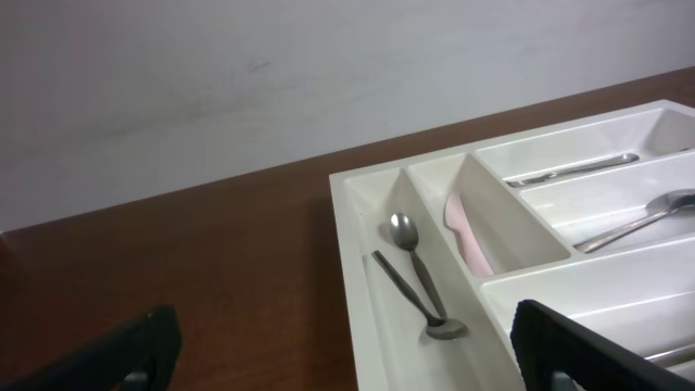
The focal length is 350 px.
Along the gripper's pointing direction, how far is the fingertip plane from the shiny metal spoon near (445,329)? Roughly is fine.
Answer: 13 centimeters
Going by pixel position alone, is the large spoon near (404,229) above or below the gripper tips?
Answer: above
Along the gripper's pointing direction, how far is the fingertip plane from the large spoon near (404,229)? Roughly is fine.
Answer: 25 centimeters
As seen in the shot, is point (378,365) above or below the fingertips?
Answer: below
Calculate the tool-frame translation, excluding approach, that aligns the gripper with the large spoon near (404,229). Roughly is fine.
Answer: 6 centimeters right / 12 centimeters down
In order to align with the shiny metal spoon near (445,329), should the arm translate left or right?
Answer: right
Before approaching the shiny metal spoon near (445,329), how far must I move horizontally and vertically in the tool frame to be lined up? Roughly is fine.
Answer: 8 centimeters right / 14 centimeters down
